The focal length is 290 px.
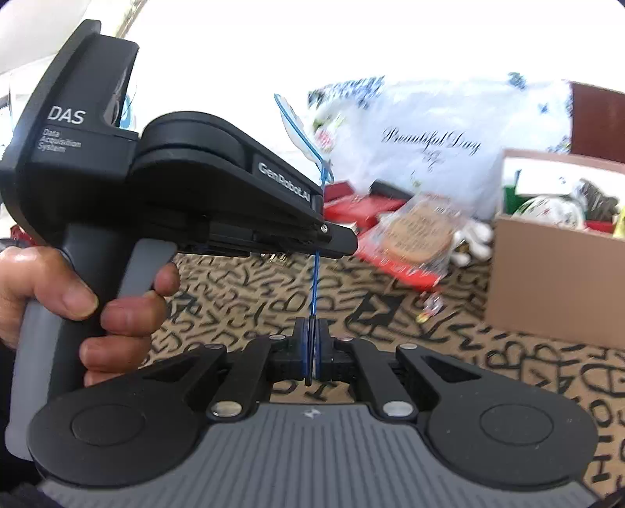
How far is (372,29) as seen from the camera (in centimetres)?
41.0

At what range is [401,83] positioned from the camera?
0.414 metres

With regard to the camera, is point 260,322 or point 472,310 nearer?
point 472,310

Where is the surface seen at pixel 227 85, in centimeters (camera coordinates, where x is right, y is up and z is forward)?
(-22.9, 45.6, 67.2)

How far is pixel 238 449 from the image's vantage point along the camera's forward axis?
43 millimetres

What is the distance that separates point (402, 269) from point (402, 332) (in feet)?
0.202

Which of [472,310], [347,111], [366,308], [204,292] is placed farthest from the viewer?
[347,111]

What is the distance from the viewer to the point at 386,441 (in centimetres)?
4.6

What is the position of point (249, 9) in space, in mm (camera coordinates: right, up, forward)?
(-157, 601, 517)

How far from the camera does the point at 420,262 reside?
0.279 metres

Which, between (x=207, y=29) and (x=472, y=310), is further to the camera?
(x=207, y=29)

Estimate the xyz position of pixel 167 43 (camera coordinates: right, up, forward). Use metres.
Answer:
(-0.509, 0.739, 0.731)

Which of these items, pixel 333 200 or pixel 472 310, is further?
pixel 333 200

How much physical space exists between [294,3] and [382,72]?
26.7 cm

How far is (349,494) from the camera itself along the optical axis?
3.4 centimetres

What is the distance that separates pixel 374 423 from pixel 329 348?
47 mm

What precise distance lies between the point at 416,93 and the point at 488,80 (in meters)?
0.128

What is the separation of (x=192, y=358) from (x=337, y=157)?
555 mm

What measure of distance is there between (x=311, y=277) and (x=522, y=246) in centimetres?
26.0

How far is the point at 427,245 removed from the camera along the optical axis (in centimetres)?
30.3

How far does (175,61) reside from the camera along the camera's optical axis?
0.748m

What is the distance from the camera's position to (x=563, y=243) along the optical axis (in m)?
0.157

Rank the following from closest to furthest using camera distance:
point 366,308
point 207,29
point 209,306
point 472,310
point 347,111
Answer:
point 472,310
point 366,308
point 209,306
point 347,111
point 207,29
